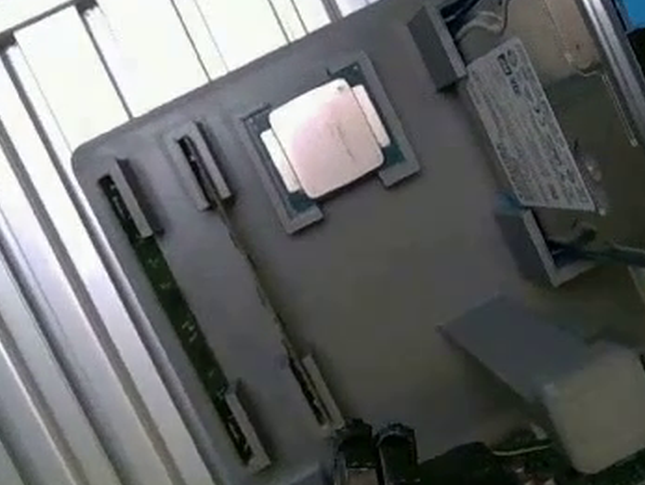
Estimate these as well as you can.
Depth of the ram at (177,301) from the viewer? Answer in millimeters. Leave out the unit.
313
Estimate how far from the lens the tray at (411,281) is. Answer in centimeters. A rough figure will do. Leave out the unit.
33
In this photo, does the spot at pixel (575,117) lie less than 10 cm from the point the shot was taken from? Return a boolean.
False
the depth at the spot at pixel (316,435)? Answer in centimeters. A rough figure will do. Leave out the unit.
31
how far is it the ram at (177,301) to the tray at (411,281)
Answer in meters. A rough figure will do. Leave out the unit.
0.10
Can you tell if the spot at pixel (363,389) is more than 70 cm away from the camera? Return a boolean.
False
